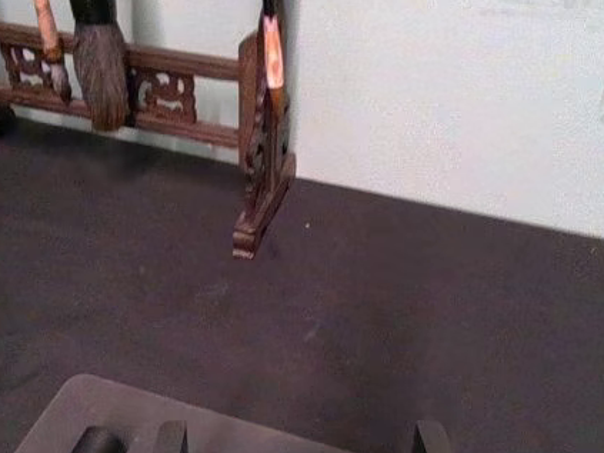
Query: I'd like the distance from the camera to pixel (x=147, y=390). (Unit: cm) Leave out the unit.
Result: 27.4
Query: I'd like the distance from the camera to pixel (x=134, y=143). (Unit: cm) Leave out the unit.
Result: 45.6
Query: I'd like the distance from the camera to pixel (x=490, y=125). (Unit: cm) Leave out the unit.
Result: 36.2
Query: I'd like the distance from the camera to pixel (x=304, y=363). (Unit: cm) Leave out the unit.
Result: 29.3
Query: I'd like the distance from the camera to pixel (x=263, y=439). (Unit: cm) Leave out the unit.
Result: 25.7
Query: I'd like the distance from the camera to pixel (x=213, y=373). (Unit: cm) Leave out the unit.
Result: 28.5
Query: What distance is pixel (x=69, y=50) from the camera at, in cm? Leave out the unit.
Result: 35.9
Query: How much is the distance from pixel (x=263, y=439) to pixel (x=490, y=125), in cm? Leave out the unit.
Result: 23.6
